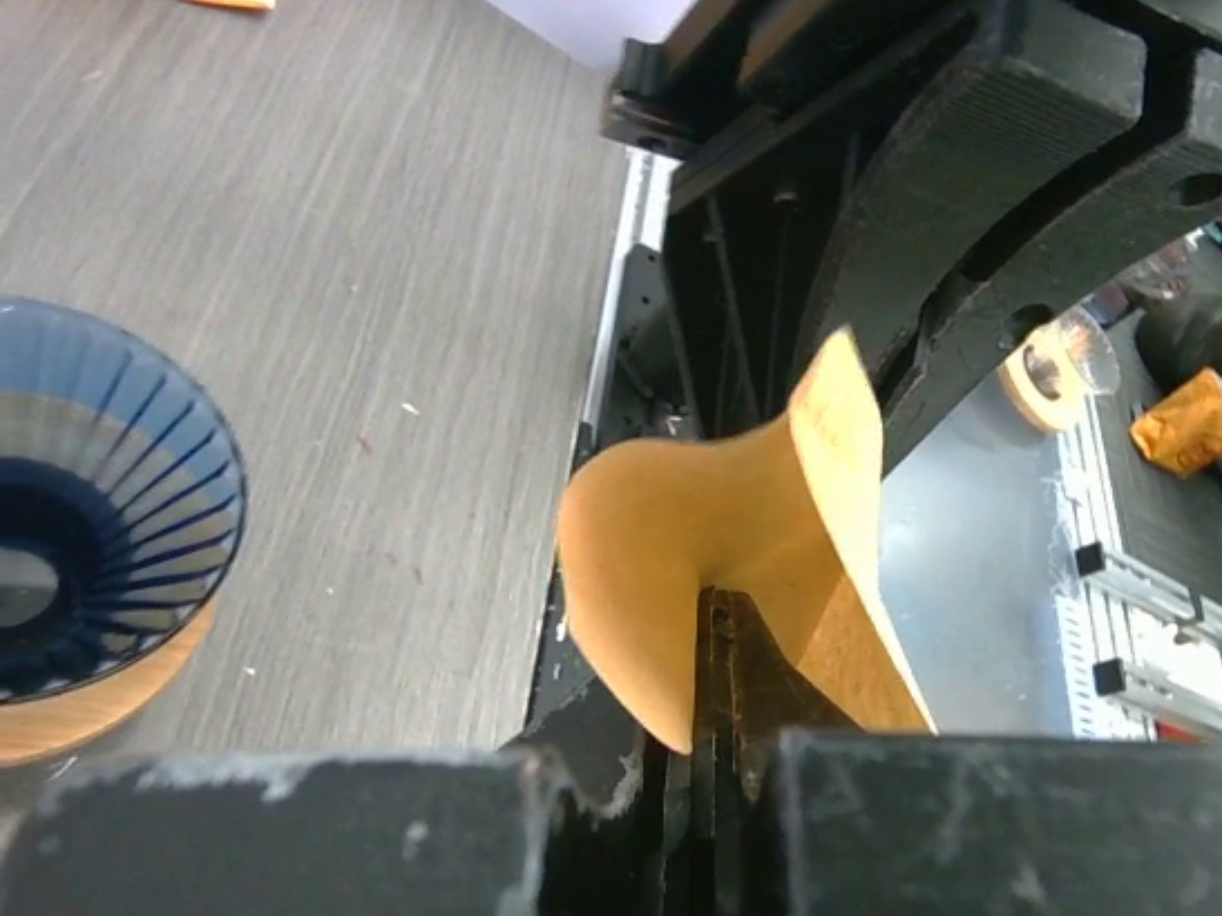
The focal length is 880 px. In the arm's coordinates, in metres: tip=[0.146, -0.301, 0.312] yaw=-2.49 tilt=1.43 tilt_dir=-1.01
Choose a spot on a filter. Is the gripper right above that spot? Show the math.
Filter: pixel (121, 463)
Spot straight below the gripper: (306, 835)
Offset right in the picture ≈ -0.095 m
Offset up in the picture ≈ 0.063 m
Picture right, in the arm's axes = (cos(yaw), sin(yaw)) = (cos(-2.49), sin(-2.49)) = (-0.795, -0.606)
Picture up, in the arm's axes = (-sin(yaw), cos(yaw)) = (0.606, -0.795)
Move = offset right × picture right + offset up × picture up = -0.095 × (-0.795, -0.606) + 0.063 × (0.606, -0.795) = (0.114, 0.007) m
New position = tip + move = (0.146, -0.301) + (0.114, 0.007) = (0.260, -0.294) m
Length of the move = √(0.114² + 0.007²) = 0.114 m
Lined up (within 0.02 m)? 0.114 ≥ 0.02, so no
